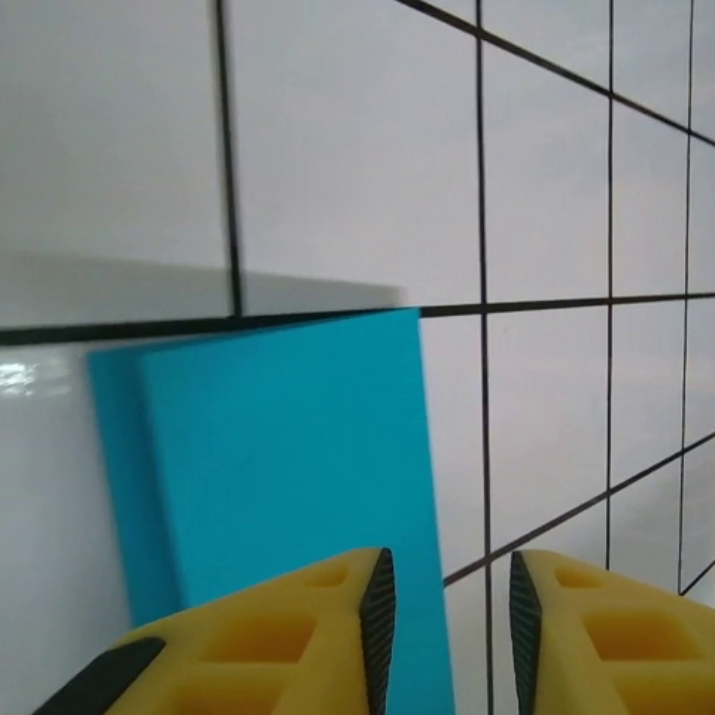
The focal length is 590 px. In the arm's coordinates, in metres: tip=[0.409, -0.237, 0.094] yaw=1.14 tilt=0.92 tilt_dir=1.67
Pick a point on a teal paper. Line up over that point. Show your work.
Teal paper: at (292, 450)
Spot straight below the gripper: (241, 498)
Offset right in the picture ≈ 0.015 m
Offset up in the picture ≈ 0.009 m
Picture right, in the arm's axes = (cos(yaw), sin(yaw)) = (cos(1.14), sin(1.14)) = (0.418, 0.909)
Picture up, in the arm's axes = (-sin(yaw), cos(yaw)) = (-0.909, 0.418)
Move = offset right * picture right + offset up * picture up = 0.015 * (0.418, 0.909) + 0.009 * (-0.909, 0.418) = (-0.002, 0.017) m
New position = tip + move = (0.409, -0.237) + (-0.002, 0.017) = (0.407, -0.220) m
Distance to move = sqrt((-0.002)^2 + 0.017^2) = 0.017 m
Lined up already (within 0.02 m)? 0.017 < 0.02, so yes
